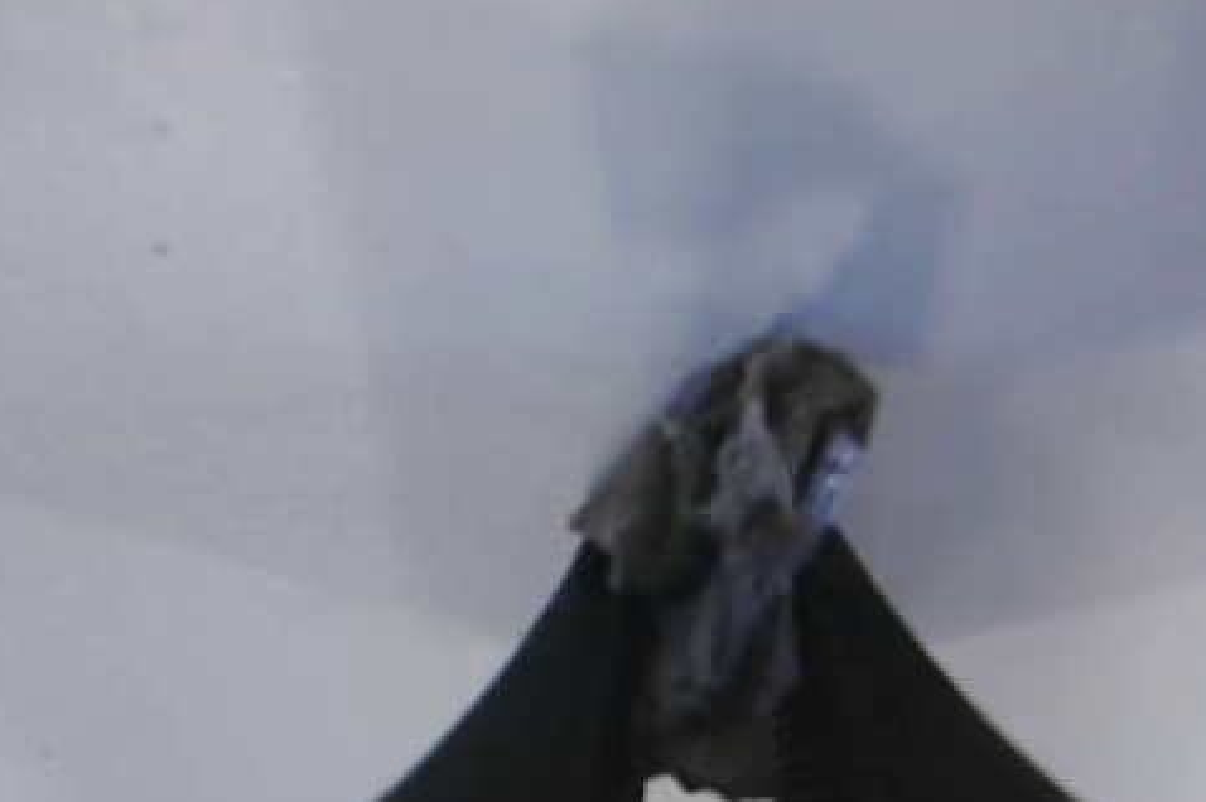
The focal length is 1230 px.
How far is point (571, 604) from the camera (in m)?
0.10
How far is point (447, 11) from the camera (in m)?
0.09
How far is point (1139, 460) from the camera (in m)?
0.11
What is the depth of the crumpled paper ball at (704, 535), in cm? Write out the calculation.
True span ≈ 3.5 cm
Edges: (644, 752), (761, 336)
Span in the image = √((761 - 644)² + (752 - 336)²) = 432 px
Depth = focal length × true span / span in the image = 1230 × 3.5 / 432 = 10.0 cm
